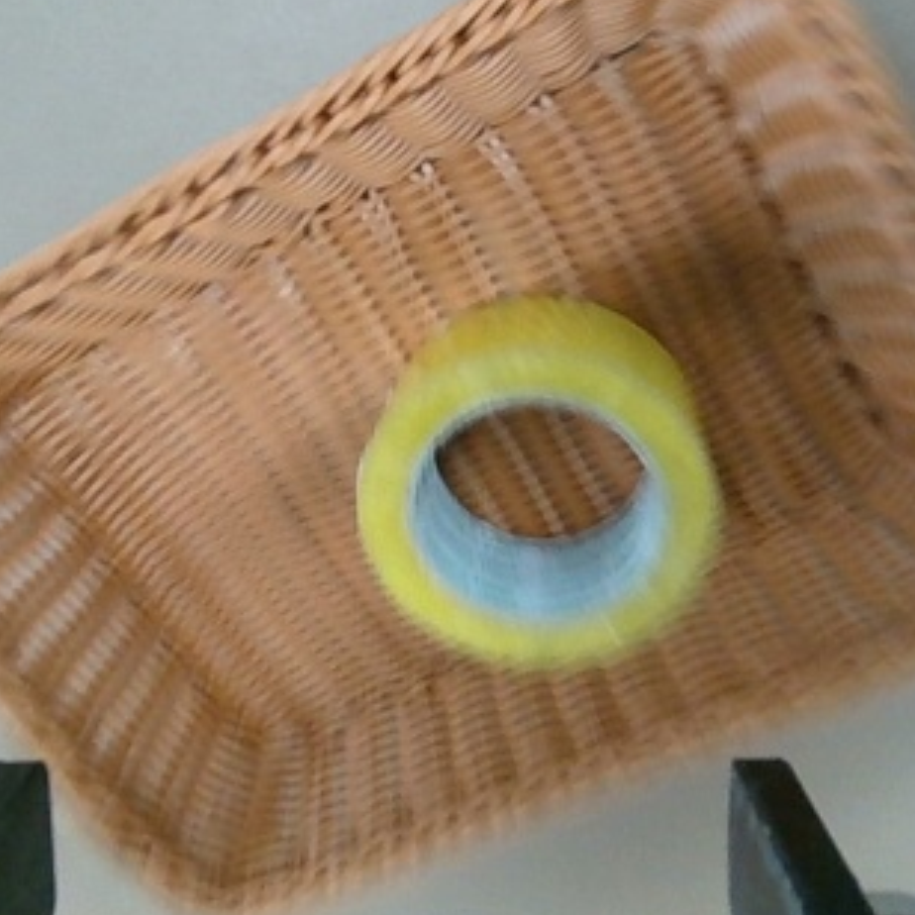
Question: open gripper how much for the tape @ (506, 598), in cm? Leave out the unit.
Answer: 10.9

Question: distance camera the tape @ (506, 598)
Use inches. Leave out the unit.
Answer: 15.0

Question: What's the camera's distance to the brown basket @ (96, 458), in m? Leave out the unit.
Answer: 0.417

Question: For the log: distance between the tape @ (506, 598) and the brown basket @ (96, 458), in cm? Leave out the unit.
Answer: 15.8

